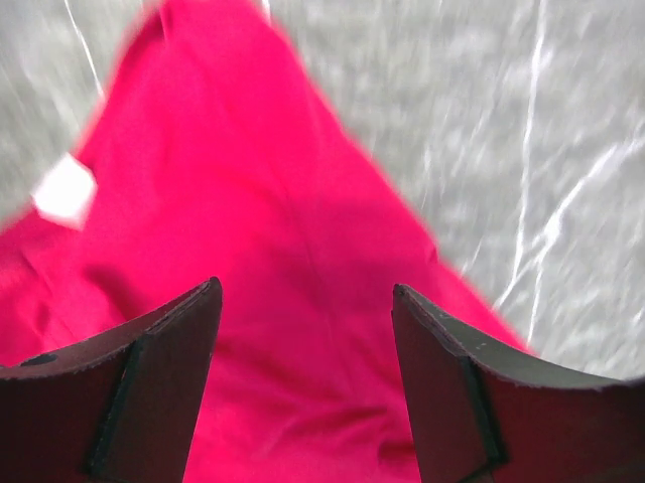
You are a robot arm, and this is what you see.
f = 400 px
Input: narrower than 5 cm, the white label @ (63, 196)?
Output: Yes
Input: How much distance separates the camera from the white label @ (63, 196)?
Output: Around 19.3 cm
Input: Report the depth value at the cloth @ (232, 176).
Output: Around 21.2 cm
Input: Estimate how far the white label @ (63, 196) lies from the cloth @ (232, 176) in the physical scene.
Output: Around 8.3 cm
